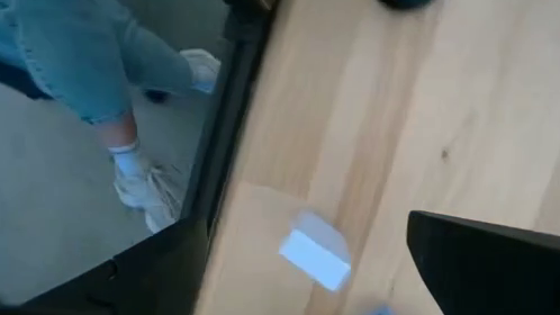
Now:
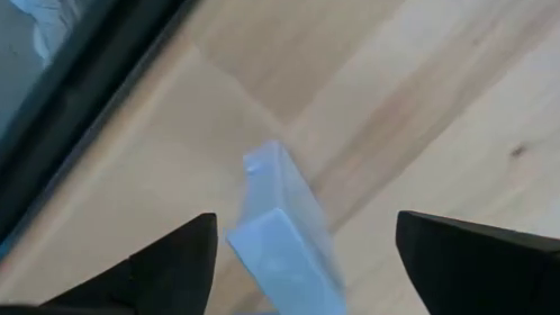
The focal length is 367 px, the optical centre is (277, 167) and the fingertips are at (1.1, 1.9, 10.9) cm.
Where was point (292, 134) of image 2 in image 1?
[310, 201]
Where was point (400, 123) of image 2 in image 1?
[367, 164]
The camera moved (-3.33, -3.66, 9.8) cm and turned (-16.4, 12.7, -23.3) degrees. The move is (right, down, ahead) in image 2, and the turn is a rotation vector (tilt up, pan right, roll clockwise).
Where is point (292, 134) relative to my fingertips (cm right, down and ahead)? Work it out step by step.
Same point in image 1: (310, 201)
Lens distortion: small
Without the rotation = (310, 201) rotated by (16.4, -12.7, 23.3) degrees = (235, 91)
Parallax in x = 235 - 292 = -57 px
Pixels from centre = 235 - 277 = -42 px
Depth = (focal length · move right - pixels from centre · move ahead) / parallax = (367 · (-3.33) - (-42) · 9.8) / (-57) = (-1222.11 - (-411.6)) / (-57) = -810.51 / (-57) = 14.2 cm
Right of the camera = (x - centre x) · depth / focal length = (292 - 277) · 14.2 / 367 = 0.6 cm
Down from the camera = (y - centre y) · depth / focal length = (134 - 167) · 14.2 / 367 = -1.3 cm
From the fingertips = (right, down, depth) - fingertips = (0.6, -1.3, 14.2) - (1.1, 1.9, 10.9) = (-0.5, -3.2, 3.3) cm
Is that point where the fingertips would close? no
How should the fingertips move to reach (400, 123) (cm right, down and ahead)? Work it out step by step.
Same point in image 1: (367, 164)
Lens distortion: small
Without the rotation = (367, 164) rotated by (16.4, -12.7, 23.3) degrees = (302, 80)
Parallax in x = 302 - 400 = -98 px
Pixels from centre = 302 - 277 = 25 px
Depth = (focal length · move right - pixels from centre · move ahead) / parallax = (367 · (-3.33) - 25 · 9.8) / (-98) = (-1222.11 - 245) / (-98) = -1467.11 / (-98) = 15.0 cm
Right of the camera = (x - centre x) · depth / focal length = (400 - 277) · 15.0 / 367 = 5.0 cm
Down from the camera = (y - centre y) · depth / focal length = (123 - 167) · 15.0 / 367 = -1.8 cm
From the fingertips = (right, down, depth) - fingertips = (5.0, -1.8, 15.0) - (1.1, 1.9, 10.9) = (3.9, -3.7, 4.1) cm
Is that point where the fingertips would close? no
